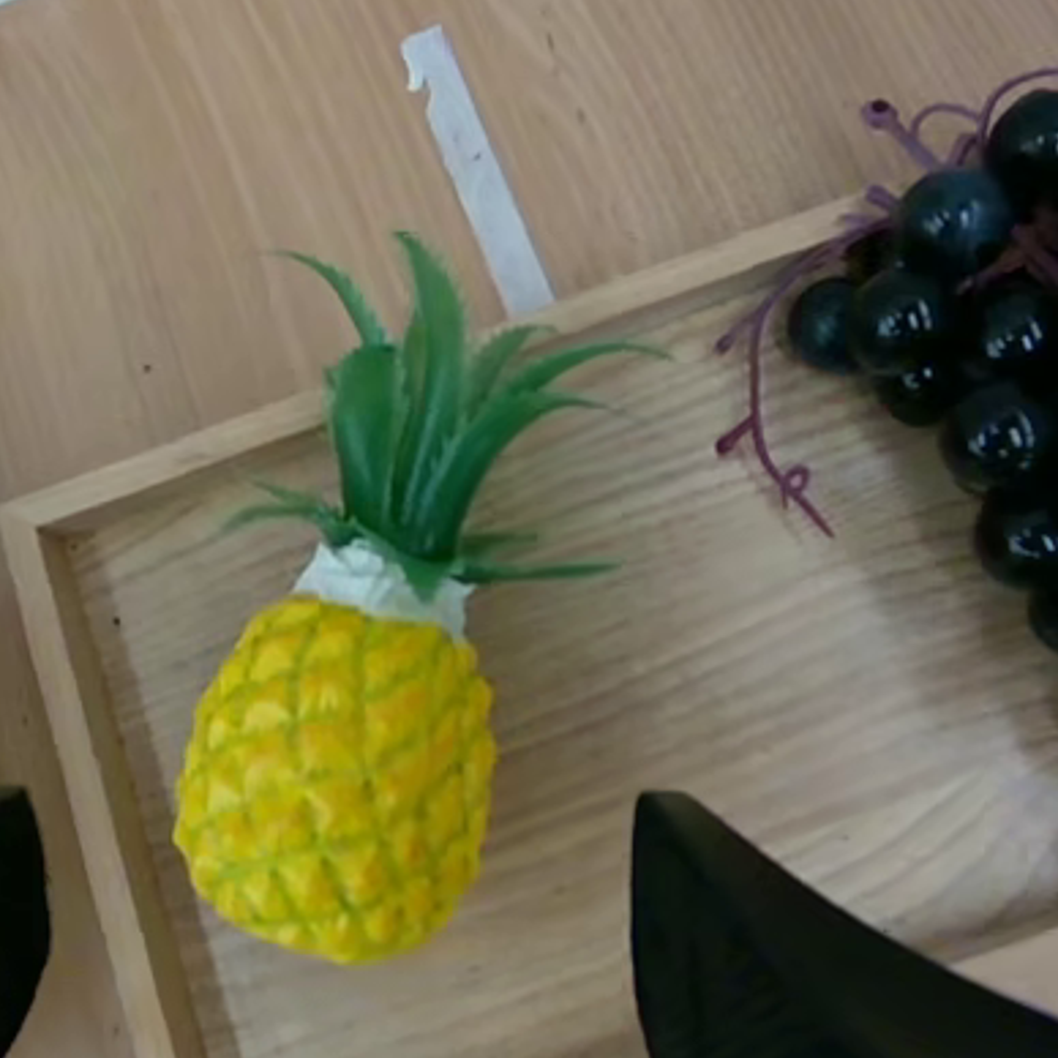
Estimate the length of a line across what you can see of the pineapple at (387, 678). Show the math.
Real span ≈ 11.1 cm
Edges: (324, 958), (467, 328)
Span in the image = √((467 - 324)² + (958 - 328)²) = 646 px
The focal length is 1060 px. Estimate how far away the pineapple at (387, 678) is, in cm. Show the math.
Depth = focal length × real span / span in the image = 1060 × 11.1 / 646 = 18.2 cm
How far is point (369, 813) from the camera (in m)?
0.172
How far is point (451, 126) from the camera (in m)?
0.267
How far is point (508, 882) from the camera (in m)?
0.223
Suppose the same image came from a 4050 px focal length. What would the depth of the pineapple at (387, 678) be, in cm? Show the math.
Depth = focal length × real span / span in the image = 4050 × 11.1 / 646 = 69.6 cm
